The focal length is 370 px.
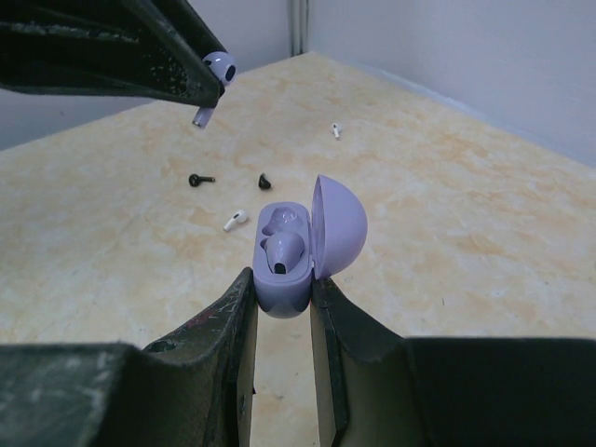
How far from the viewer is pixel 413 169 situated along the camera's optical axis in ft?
1.62

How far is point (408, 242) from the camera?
399 millimetres

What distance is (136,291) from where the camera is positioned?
0.36 metres

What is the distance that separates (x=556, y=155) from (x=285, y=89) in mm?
450

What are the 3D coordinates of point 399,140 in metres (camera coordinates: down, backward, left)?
(-0.130, -0.547, -0.152)

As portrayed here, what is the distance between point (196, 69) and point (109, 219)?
0.35m

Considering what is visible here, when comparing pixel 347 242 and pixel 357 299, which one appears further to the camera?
pixel 357 299

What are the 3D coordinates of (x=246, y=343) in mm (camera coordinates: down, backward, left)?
(31, -98, 14)

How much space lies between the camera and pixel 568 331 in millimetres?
320

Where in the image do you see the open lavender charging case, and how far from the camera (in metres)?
(289, 271), 0.120 metres

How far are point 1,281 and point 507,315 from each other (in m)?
0.50

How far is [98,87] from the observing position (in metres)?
0.14

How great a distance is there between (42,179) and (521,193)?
0.63 meters

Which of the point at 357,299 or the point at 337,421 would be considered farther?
the point at 357,299

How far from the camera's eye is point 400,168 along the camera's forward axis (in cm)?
49.7

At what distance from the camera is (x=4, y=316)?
0.34 m

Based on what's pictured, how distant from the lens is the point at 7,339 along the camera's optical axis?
0.32 metres

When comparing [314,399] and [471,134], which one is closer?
[314,399]
